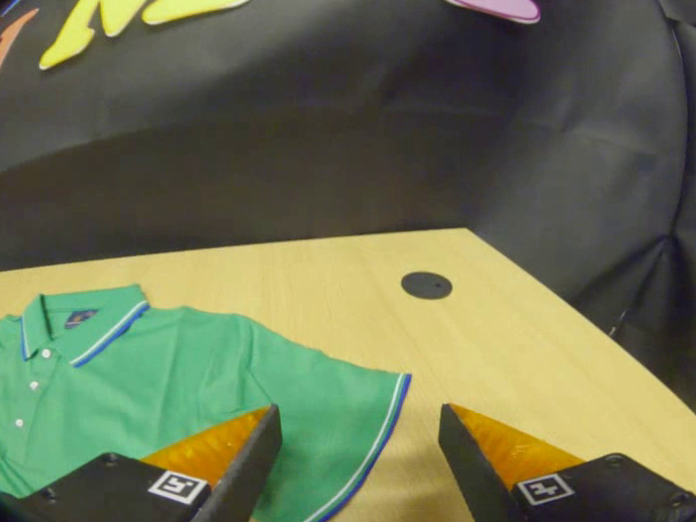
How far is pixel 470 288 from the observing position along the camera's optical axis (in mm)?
333

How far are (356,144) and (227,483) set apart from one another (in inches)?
15.09

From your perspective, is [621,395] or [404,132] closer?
[621,395]

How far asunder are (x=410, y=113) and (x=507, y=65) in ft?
0.534

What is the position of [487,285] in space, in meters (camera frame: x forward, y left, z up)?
(0.340, -0.157, -0.031)

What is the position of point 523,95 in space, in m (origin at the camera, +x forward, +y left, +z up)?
(0.338, -0.235, 0.260)

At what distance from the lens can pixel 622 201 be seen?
39.0 cm

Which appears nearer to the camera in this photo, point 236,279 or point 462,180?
point 236,279

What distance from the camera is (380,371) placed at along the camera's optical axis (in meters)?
0.213

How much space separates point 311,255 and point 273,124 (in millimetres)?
187

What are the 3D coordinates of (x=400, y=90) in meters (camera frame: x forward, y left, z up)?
(0.328, -0.059, 0.229)

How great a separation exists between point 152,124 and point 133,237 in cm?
18.3

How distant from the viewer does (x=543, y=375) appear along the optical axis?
21.6cm

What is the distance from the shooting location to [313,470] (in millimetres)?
140

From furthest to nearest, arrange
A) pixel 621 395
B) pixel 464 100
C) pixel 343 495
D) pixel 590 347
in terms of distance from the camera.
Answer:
pixel 464 100 > pixel 590 347 > pixel 621 395 > pixel 343 495

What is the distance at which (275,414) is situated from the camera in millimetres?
140

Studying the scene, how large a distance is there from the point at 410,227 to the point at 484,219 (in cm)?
12.0

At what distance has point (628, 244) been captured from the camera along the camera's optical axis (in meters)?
0.415

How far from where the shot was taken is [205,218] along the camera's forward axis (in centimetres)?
39.7

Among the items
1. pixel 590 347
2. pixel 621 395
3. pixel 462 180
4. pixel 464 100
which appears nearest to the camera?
pixel 621 395

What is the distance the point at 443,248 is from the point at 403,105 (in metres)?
0.218

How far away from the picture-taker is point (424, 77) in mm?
319

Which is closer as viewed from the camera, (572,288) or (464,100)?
(464,100)
